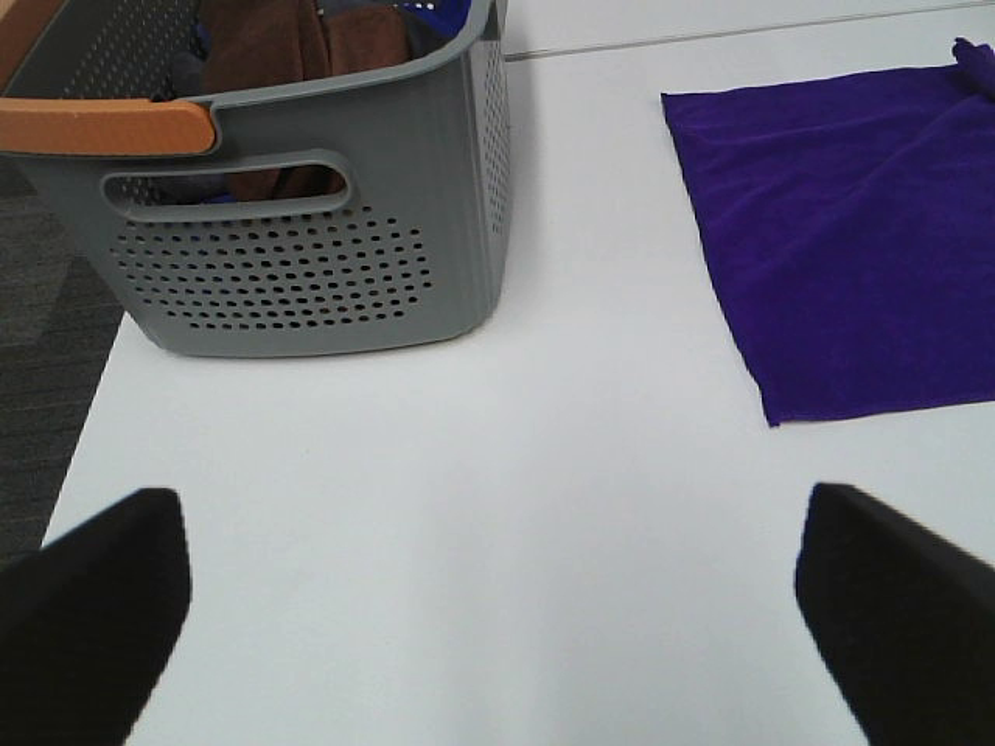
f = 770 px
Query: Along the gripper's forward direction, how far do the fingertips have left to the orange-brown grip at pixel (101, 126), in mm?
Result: 245
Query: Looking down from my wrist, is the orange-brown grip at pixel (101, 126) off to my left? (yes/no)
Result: yes
